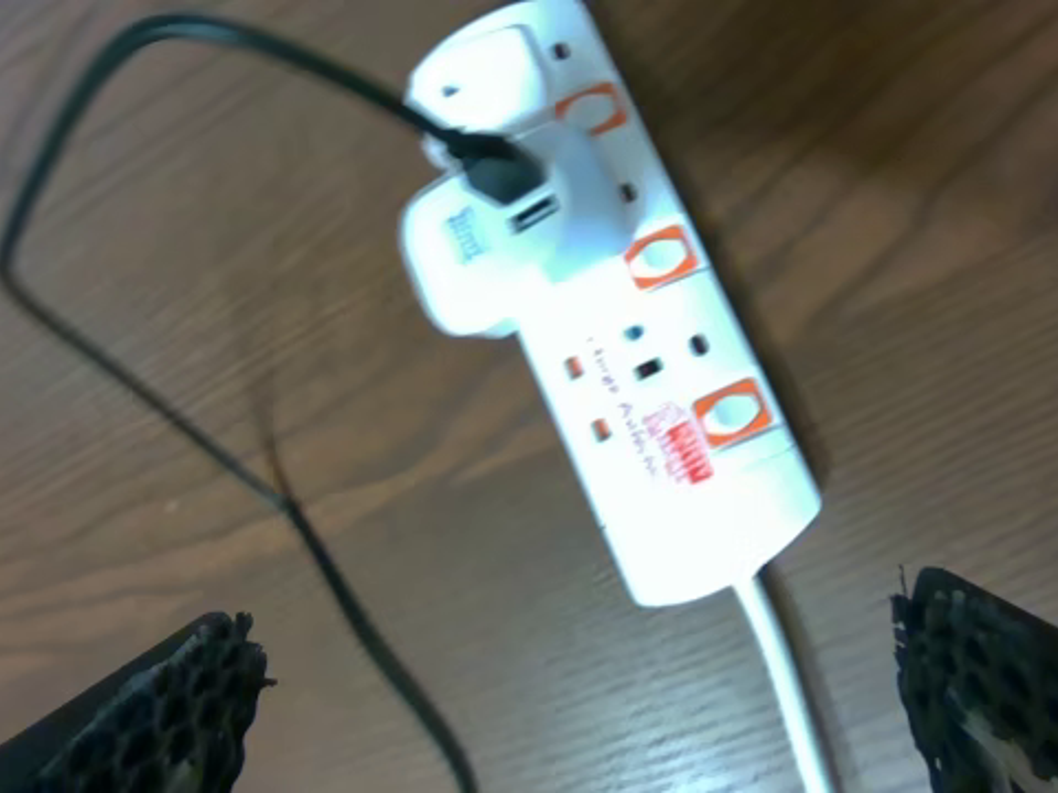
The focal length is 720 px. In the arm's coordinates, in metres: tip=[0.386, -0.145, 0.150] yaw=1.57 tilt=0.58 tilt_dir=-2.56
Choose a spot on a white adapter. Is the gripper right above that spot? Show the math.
White adapter: pixel (571, 267)
Where the gripper would land: (696, 528)
Offset right in the image ~ -0.031 m
Offset up in the image ~ 0.077 m
Image right, in the arm's axes = (cos(yaw), sin(yaw)) = (cos(1.57), sin(1.57)) = (0.001, 1.000)
Image up, in the arm's axes = (-sin(yaw), cos(yaw)) = (-1.000, 0.001)
Move = offset right * image right + offset up * image up = -0.031 * (0.001, 1.000) + 0.077 * (-1.000, 0.001) = (-0.077, -0.031) m
Target = tip + move = (0.386, -0.145) + (-0.077, -0.031) = (0.309, -0.176) m
Distance to move = sqrt((-0.077)**2 + (-0.031)**2) = 0.083 m
Lined up (within 0.02 m)? 0.083 >= 0.02, so no
